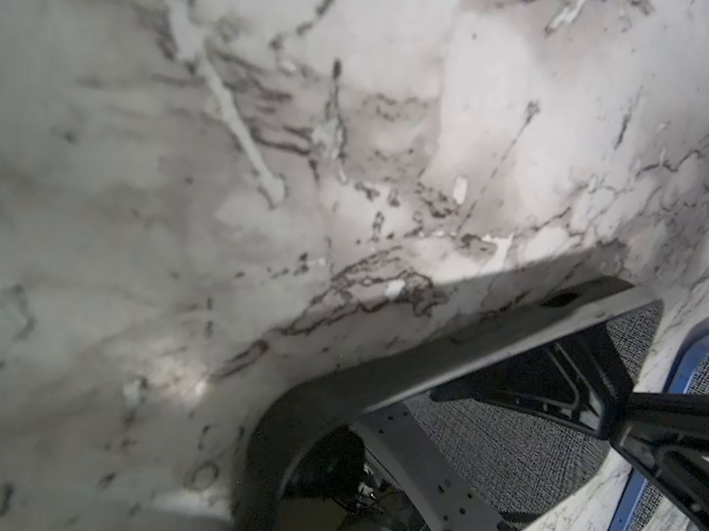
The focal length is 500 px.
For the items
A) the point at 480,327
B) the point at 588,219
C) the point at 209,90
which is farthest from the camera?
the point at 588,219

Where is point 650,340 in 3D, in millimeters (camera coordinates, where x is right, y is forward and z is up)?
(101, 176, -24)

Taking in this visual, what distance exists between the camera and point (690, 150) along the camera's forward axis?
0.185 m

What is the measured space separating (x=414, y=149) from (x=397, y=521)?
2.98 inches

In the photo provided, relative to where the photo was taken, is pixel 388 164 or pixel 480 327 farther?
pixel 480 327

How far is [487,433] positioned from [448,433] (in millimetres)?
18

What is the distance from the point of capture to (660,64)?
146mm

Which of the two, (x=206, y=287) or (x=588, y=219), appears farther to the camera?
(x=588, y=219)

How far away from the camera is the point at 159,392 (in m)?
0.073

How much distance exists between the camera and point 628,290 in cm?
16.1

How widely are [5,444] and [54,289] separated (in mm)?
20

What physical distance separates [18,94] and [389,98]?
0.054m

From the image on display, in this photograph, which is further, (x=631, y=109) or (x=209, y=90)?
(x=631, y=109)

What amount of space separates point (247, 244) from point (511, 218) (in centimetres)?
7.1

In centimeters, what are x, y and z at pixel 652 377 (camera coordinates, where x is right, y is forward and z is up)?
(14.9, 25.7, -5.3)

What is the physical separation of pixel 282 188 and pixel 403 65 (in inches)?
1.13

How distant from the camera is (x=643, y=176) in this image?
0.542ft

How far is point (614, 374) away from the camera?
16.5 centimetres

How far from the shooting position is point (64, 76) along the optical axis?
53 millimetres

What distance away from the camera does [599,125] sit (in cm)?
13.4

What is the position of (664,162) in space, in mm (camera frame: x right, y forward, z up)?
(103, 173, 32)

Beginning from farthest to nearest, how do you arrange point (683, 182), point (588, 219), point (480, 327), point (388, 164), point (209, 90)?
point (683, 182)
point (588, 219)
point (480, 327)
point (388, 164)
point (209, 90)

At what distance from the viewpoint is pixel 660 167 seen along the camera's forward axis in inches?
6.78
